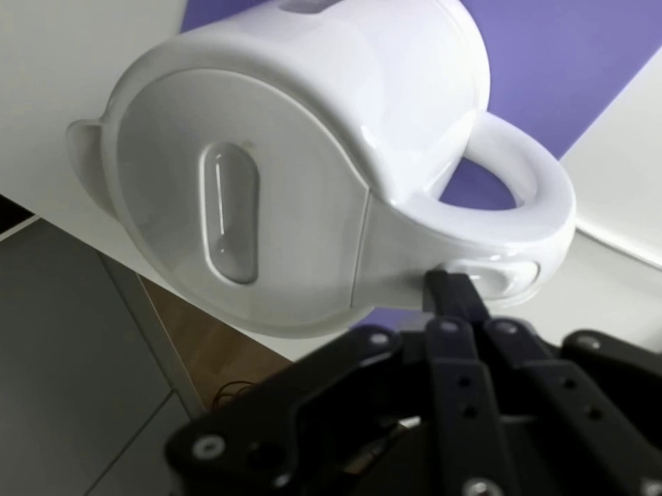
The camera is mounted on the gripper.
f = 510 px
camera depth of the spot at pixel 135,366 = 181.5 centimeters
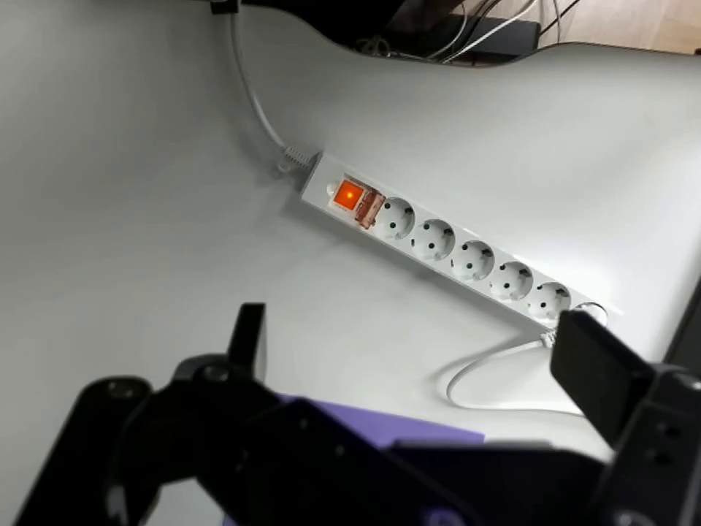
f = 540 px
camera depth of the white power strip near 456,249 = 49.3 centimeters
